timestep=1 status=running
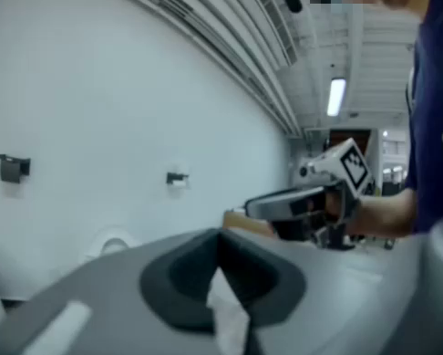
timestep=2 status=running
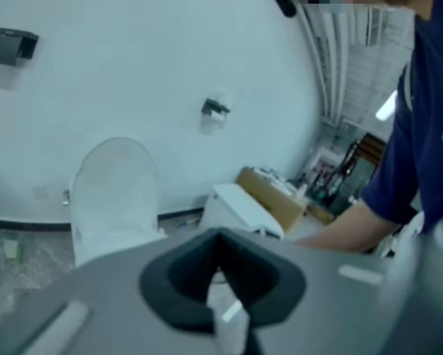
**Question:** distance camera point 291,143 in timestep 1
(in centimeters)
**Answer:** 457cm or so.

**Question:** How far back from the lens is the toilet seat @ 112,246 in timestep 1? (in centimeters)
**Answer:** Close to 55cm.

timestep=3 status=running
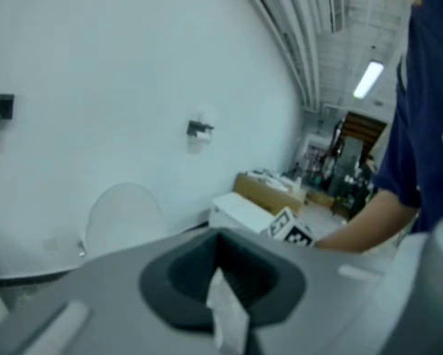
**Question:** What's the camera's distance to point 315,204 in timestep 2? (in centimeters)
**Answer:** Around 307cm.

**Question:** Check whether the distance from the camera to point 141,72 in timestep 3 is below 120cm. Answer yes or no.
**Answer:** yes

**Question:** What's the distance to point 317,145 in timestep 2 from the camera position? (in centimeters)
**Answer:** It's 424cm away.

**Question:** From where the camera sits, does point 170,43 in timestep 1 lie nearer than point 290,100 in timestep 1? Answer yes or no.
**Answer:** yes

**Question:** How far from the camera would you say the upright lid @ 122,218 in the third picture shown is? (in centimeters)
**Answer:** I'd estimate 45cm.

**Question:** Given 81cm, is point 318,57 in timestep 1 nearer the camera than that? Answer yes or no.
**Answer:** no

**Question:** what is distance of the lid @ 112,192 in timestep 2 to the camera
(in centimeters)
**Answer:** I'd estimate 43cm.

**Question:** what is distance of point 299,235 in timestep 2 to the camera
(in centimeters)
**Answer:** It's roughly 213cm from the lens.

